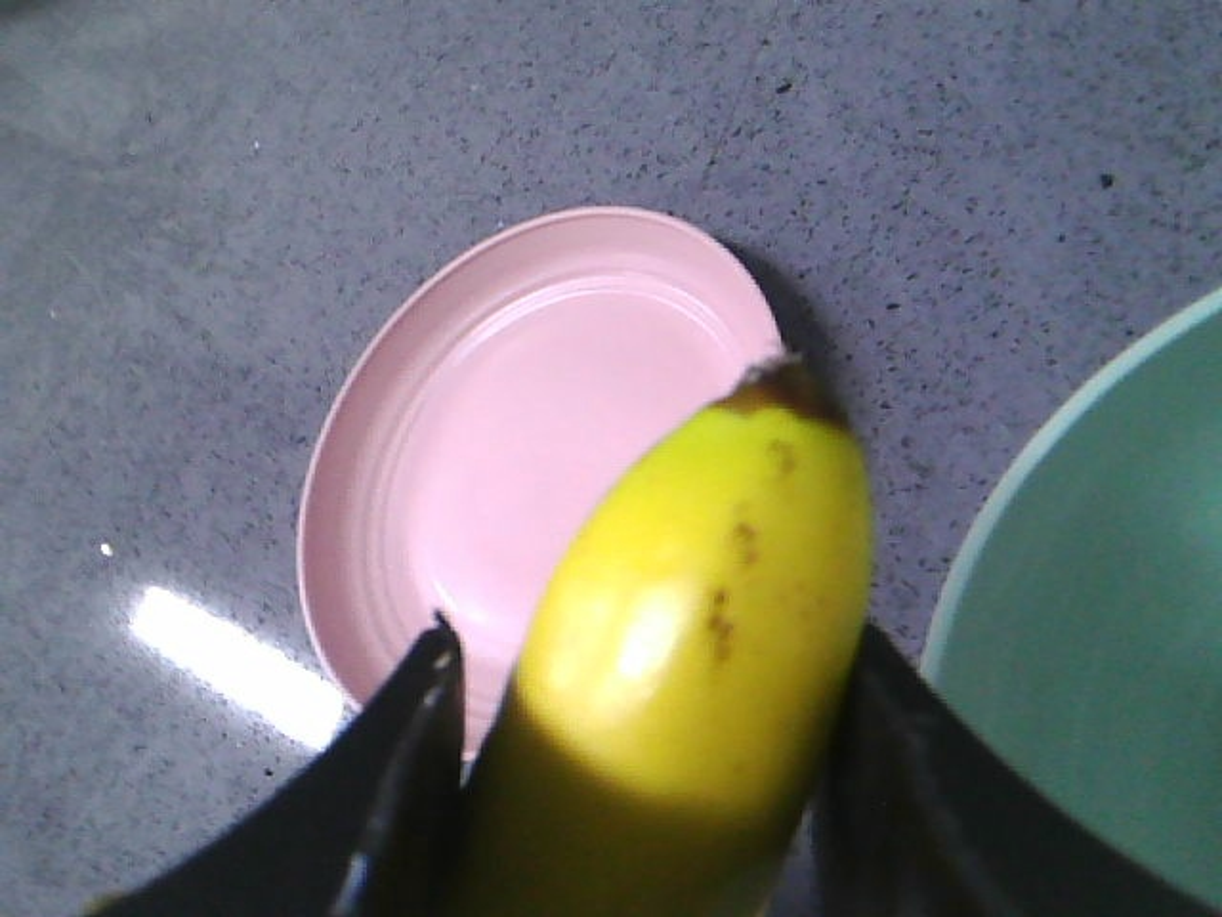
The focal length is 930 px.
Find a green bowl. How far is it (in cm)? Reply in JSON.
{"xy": [1075, 644], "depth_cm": 18.2}
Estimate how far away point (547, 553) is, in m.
0.318
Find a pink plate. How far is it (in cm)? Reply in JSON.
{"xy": [587, 325], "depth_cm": 35.0}
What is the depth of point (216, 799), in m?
0.349
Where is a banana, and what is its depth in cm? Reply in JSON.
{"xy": [646, 765], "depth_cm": 8.7}
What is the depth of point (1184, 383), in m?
0.170
